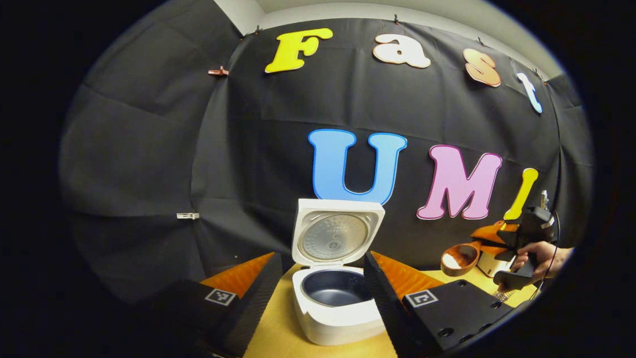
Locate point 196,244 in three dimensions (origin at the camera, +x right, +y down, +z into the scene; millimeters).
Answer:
(-510, 316, 581)

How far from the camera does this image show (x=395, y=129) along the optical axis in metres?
0.54

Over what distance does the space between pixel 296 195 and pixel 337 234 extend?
263mm

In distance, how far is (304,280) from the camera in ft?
1.37

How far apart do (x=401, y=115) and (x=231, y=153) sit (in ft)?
2.26

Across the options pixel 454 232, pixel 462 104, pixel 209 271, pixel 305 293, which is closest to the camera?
pixel 305 293

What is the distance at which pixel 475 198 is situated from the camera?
487mm

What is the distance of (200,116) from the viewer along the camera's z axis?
58.4 cm

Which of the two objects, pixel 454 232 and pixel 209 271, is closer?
pixel 454 232

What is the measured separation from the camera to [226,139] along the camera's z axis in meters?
0.68

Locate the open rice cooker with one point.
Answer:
[336, 299]

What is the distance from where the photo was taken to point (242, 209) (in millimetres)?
741

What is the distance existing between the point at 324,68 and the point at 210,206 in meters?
0.79

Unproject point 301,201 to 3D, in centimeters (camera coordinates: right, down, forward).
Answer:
(-3.8, 5.9, 41.7)

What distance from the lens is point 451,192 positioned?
515mm

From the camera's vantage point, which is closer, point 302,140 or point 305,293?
point 305,293

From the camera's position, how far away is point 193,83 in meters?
0.49

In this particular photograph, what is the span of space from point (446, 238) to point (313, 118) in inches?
29.83
